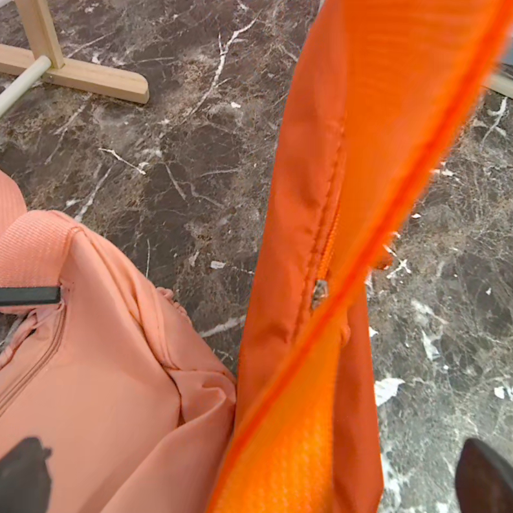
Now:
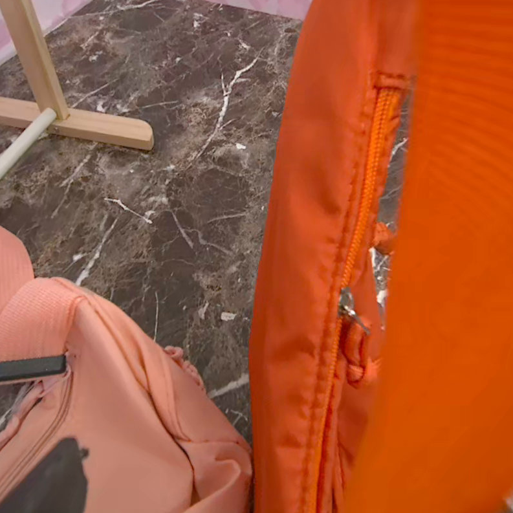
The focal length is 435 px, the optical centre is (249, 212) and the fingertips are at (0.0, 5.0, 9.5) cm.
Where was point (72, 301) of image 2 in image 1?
[69, 232]
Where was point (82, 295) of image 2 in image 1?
[78, 227]
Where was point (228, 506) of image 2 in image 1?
[211, 428]
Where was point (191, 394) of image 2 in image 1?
[181, 330]
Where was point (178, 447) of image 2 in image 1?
[167, 376]
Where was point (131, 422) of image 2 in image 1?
[123, 351]
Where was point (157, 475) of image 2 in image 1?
[145, 401]
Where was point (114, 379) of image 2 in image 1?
[108, 309]
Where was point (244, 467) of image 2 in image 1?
[229, 395]
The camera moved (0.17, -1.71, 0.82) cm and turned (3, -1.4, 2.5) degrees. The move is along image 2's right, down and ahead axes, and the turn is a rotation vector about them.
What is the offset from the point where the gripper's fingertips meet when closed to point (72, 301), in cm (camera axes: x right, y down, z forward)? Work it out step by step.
Same point in image 1: (69, 232)
Lens distortion: small, but non-square pixels can throw off triangulation
Depth ≈ 22.5 cm
Right of the camera ≈ -9.1 cm
Down from the camera ≈ 4.3 cm
From the fingertips = (right, down, depth) - fingertips = (-9.1, 4.3, 22.5) - (0.0, 5.0, 9.5) = (-9.1, -0.7, 13.0) cm
Would the fingertips close on that exact spot? no
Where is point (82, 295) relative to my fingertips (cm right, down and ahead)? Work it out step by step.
Same point in image 1: (78, 227)
Lens distortion: small, but non-square pixels can throw off triangulation
Depth ≈ 22.7 cm
Right of the camera ≈ -8.7 cm
Down from the camera ≈ 4.1 cm
From the fingertips = (right, down, depth) - fingertips = (-8.7, 4.1, 22.7) - (0.0, 5.0, 9.5) = (-8.7, -0.9, 13.2) cm
Would the fingertips close on that exact spot? no
